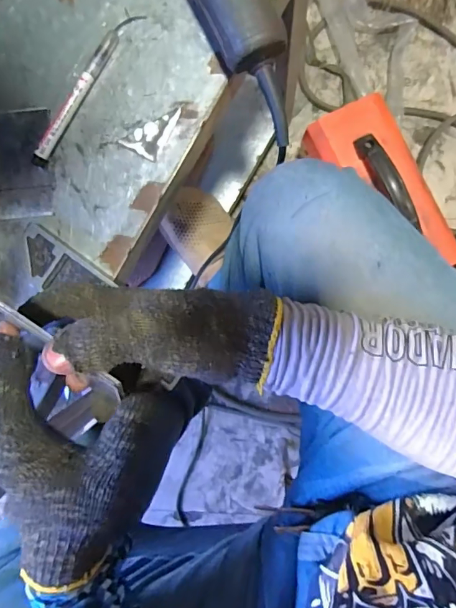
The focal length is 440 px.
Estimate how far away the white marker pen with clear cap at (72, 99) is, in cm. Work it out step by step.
Opposite edges: (117, 30), (36, 164)
Real size ≈ 14.1 cm
Size in the image = √((117 - 36)² + (164 - 30)²) = 157 px
Distance from the camera = focal length × real size / size in the image = 440 × 14.1 / 157 = 39.5 cm
